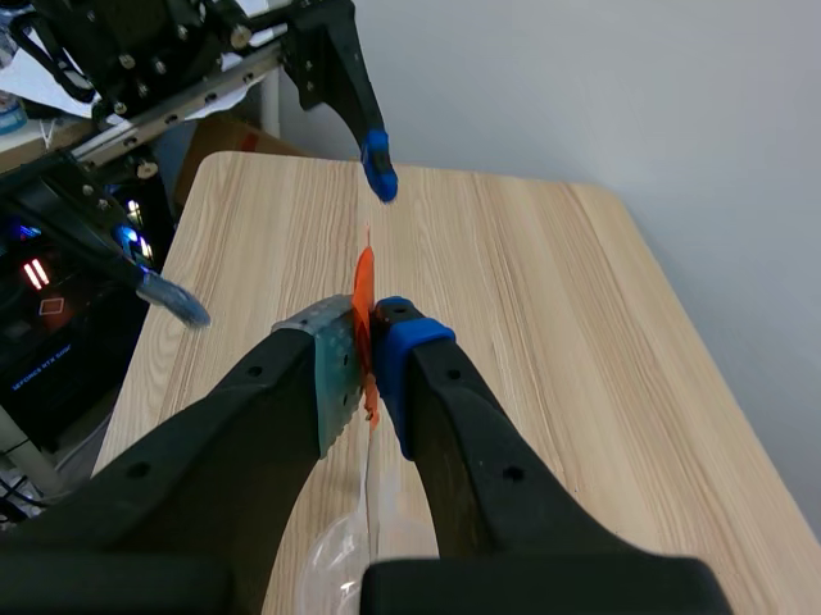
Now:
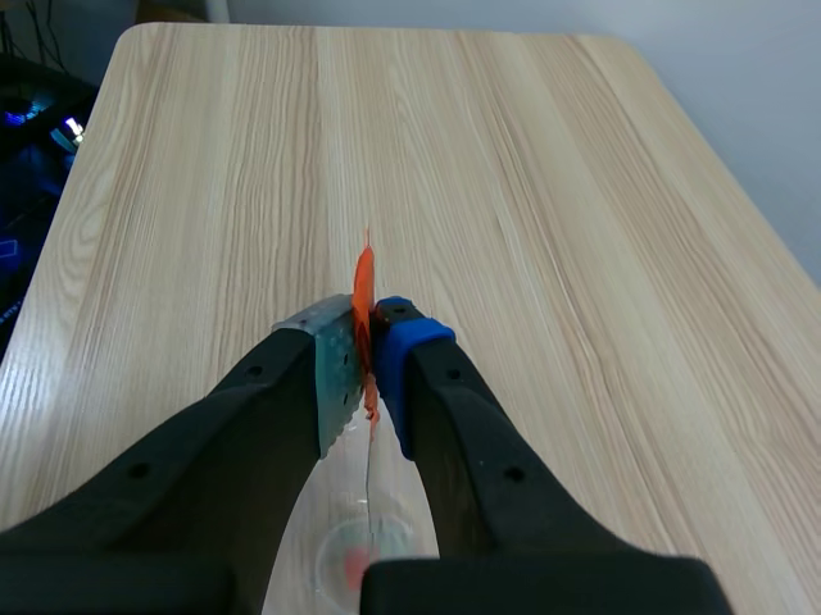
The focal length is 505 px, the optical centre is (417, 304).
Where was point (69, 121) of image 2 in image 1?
[130, 200]
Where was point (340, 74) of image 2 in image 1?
[375, 207]
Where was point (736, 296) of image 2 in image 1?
[681, 425]
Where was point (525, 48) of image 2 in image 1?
[527, 192]
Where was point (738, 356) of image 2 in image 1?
[676, 477]
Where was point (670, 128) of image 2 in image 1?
[641, 272]
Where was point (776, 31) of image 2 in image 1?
[729, 200]
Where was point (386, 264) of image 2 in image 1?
hidden
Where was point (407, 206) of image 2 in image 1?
hidden
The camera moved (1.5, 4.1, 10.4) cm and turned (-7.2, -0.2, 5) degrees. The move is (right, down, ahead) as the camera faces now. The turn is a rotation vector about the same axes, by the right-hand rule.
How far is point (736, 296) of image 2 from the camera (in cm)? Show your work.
Match in image 1: (681, 425)
Lens distortion: small
Corrected for the turn = (681, 425) rotated by (7.2, 0.2, -5) degrees = (685, 337)
Shift in x = 685 - 736 = -51 px
Pixels from centre = 685 - 417 = 268 px
Depth = (focal length × move right - pixels from centre × move ahead) / shift = (505 × 1.5 - 268 × 10.4) / (-51) = (757.5 - 2787.2) / (-51) = -2029.7 / (-51) = 39.8 cm
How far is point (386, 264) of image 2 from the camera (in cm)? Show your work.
Match in image 1: hidden, so can't triangulate
Depth by eye ≈ 37.7 cm
